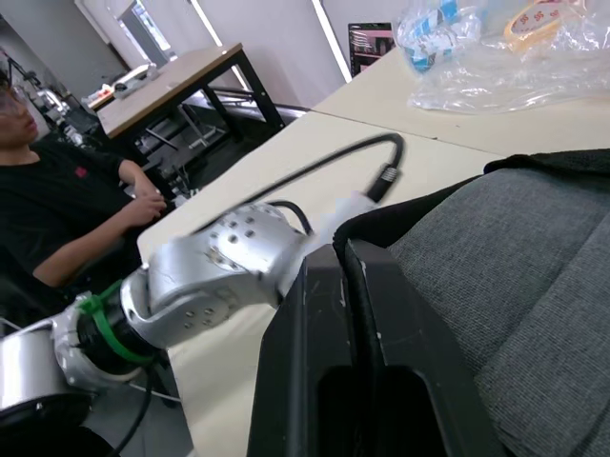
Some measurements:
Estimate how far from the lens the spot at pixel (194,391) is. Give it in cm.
33.6 centimetres.
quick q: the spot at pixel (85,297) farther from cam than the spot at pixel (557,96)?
No.
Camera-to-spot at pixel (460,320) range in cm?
8.9 centimetres.
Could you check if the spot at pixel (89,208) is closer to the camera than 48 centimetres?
No.
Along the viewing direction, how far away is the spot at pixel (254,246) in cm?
22.7 centimetres.
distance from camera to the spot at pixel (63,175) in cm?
102.7 centimetres.
